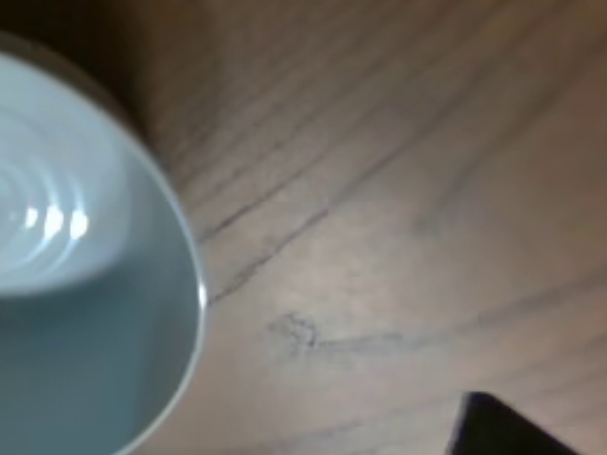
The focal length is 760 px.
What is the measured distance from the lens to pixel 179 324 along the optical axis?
183mm

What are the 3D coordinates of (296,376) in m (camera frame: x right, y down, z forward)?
(-0.003, 0.045, 0.238)

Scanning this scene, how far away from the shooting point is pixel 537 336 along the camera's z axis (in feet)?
0.799

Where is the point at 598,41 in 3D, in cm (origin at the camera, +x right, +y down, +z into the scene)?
(7.1, -4.6, 19.6)

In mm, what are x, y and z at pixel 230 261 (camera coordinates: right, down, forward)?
(-21, 9, 213)

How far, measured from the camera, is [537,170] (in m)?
0.213

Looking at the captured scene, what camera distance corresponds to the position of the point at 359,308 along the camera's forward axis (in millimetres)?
228

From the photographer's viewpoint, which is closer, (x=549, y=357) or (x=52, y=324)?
(x=52, y=324)

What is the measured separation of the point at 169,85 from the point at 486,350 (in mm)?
127

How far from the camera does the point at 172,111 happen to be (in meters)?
0.186

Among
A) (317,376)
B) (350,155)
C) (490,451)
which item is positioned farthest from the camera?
(317,376)

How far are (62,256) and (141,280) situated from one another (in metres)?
0.023

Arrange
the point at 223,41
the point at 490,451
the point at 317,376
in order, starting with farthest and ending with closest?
the point at 317,376 > the point at 223,41 > the point at 490,451

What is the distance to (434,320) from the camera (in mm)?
235

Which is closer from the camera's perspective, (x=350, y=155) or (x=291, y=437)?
(x=350, y=155)

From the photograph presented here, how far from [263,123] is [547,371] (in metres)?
0.124

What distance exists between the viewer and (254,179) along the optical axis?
20.0 centimetres

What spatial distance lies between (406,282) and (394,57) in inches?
2.67

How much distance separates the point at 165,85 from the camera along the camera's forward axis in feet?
0.599

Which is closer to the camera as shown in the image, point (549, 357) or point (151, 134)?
point (151, 134)

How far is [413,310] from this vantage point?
0.759 ft
